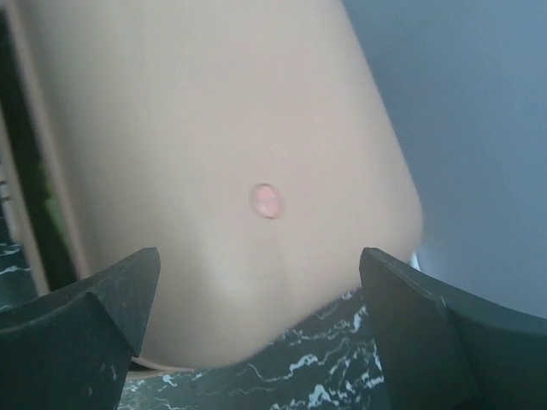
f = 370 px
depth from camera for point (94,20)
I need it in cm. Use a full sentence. From the lens, point (94,20) is about 25.2 centimetres away.
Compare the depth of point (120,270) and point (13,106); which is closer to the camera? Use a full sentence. Point (120,270) and point (13,106) differ in depth, and the closer of them is point (120,270).
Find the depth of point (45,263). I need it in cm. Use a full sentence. From the lens, point (45,263) is about 31.7 centimetres away.
